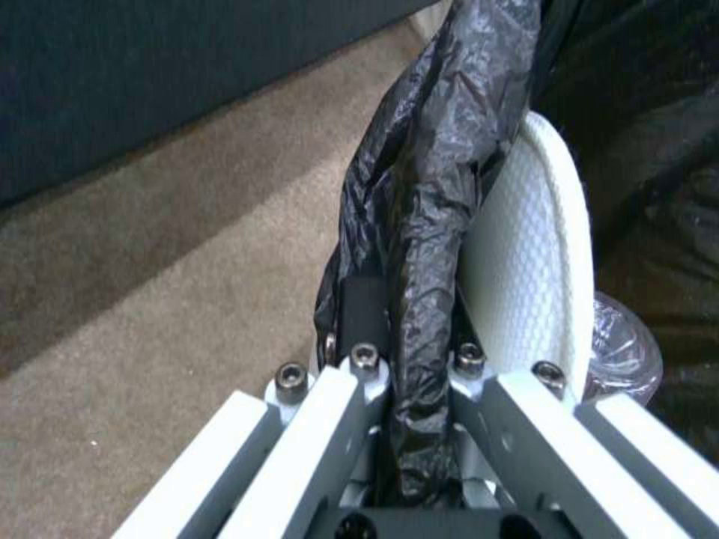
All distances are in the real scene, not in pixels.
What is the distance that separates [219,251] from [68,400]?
19.6 centimetres

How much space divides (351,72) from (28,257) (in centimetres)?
52.9

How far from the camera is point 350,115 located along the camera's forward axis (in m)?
0.649

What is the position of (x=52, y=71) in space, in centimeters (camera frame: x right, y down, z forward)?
(-17.8, -8.6, 21.2)

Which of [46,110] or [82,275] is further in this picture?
[82,275]

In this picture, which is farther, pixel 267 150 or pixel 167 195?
pixel 267 150

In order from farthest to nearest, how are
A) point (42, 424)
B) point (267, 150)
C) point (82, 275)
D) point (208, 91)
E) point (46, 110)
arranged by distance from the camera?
point (267, 150) → point (82, 275) → point (42, 424) → point (208, 91) → point (46, 110)

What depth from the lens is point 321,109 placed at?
0.634m

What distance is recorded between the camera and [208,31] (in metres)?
0.298

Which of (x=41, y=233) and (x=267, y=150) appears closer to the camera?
(x=41, y=233)

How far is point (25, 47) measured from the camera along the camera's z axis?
0.199 m

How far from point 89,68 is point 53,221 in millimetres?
270

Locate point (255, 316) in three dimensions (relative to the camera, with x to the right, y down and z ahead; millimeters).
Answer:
(-129, 46, 464)

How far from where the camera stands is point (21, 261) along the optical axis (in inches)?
15.54

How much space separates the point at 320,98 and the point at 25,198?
46.9cm

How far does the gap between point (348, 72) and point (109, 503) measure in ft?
1.976

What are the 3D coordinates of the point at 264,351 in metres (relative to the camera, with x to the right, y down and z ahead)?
(-0.116, 0.077, 0.451)

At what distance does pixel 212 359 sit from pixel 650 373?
40.5 cm

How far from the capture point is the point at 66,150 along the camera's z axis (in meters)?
0.237

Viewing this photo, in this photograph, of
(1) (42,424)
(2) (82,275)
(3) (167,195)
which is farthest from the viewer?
(3) (167,195)

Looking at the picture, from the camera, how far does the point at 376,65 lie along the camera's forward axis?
28.37 inches

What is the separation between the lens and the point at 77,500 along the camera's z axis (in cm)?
34.1

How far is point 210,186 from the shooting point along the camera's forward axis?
19.97 inches
